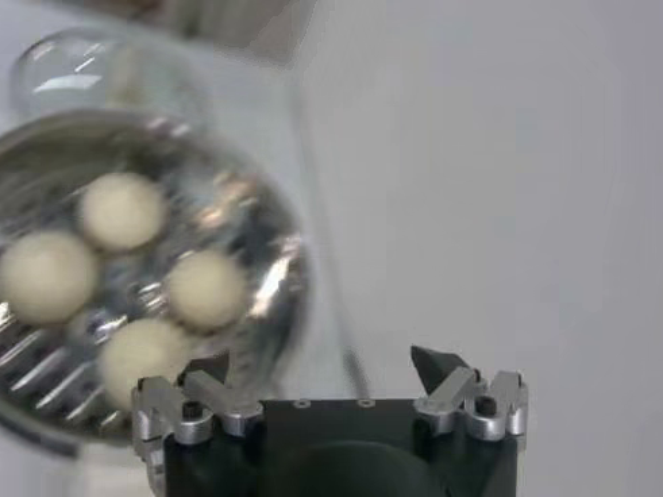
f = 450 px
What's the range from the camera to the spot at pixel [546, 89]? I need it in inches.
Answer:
17.0 inches.
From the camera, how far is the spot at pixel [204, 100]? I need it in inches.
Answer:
30.1 inches.
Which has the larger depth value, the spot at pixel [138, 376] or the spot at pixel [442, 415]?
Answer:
The spot at pixel [138, 376].
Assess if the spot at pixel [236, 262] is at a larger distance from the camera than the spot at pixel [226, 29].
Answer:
No.
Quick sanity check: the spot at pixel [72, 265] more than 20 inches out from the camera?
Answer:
No.
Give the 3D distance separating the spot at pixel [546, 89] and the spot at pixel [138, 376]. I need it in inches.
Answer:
17.4 inches.
